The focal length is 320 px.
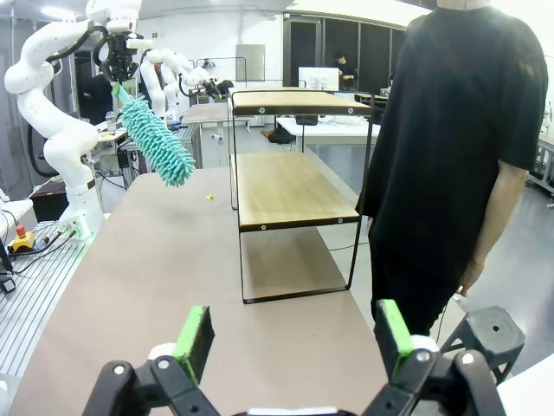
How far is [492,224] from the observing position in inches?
20.03

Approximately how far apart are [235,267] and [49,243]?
2.738ft

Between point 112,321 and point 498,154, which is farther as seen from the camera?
point 112,321

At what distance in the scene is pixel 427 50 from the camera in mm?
512

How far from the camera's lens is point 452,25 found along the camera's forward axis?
17.71 inches

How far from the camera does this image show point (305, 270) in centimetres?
62.0

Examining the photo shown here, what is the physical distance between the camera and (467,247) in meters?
0.560

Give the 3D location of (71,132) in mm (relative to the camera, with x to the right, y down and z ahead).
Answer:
(-687, -295, 909)

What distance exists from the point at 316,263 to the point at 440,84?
429 mm

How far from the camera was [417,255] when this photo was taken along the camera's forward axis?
63.0cm

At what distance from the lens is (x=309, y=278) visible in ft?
1.955

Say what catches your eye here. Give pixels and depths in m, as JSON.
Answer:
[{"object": "screen", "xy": [318, 78], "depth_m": 5.635}, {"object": "slotted aluminium base plate", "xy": [35, 299], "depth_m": 0.760}]

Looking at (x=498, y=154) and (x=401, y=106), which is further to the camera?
(x=401, y=106)

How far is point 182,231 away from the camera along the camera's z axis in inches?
31.91

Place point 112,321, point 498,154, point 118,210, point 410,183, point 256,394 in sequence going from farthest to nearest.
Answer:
point 118,210
point 410,183
point 112,321
point 498,154
point 256,394

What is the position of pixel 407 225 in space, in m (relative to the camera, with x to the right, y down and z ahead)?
(0.292, 0.017, 0.638)

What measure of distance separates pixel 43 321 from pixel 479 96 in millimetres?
1141

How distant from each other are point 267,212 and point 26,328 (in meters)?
0.770
